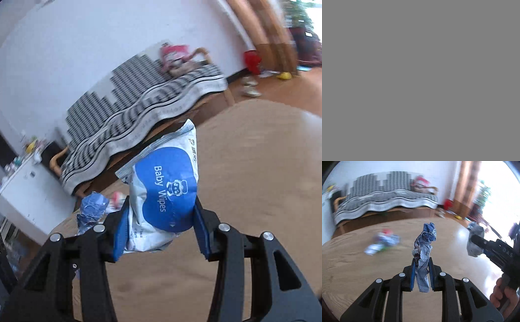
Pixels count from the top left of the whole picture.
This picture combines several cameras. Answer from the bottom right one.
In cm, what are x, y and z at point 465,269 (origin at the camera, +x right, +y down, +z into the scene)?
(17.9, 11.5, 25.6)

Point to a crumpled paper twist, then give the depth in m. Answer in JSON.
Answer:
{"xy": [424, 250], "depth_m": 0.116}

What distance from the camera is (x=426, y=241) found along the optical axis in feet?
0.40

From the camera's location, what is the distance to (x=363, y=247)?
9.99 inches

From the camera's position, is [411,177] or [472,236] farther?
[411,177]

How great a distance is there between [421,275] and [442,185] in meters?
2.33

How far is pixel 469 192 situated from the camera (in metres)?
1.38

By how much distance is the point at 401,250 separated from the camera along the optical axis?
0.922ft

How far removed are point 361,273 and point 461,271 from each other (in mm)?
363

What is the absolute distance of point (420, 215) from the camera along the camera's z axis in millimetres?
1538

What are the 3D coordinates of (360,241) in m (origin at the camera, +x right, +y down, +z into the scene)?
(-0.280, 0.001, 0.271)

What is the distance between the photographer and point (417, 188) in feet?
3.82

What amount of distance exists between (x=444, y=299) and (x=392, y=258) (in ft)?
0.78

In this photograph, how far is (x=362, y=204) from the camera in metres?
0.65

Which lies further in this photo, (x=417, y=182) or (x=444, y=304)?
(x=417, y=182)

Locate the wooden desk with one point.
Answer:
(353, 272)

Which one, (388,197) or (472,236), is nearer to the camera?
(472,236)

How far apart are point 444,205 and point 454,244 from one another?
2163 mm

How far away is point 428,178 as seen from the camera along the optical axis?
1359mm
